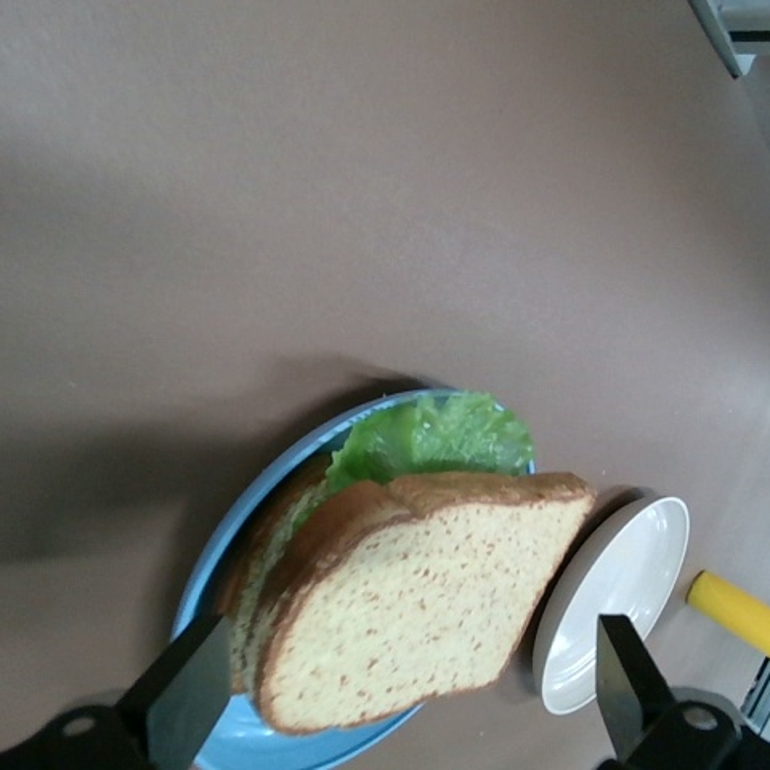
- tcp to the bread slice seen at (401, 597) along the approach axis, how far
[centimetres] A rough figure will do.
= 6
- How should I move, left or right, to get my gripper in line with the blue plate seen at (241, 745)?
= left
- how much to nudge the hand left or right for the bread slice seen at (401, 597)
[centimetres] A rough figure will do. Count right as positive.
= -1
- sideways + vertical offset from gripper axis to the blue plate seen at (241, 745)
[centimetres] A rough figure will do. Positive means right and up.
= [-8, -10]
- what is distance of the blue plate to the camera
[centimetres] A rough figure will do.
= 27
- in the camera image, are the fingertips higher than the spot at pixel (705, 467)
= no
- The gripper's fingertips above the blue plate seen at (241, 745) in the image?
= yes
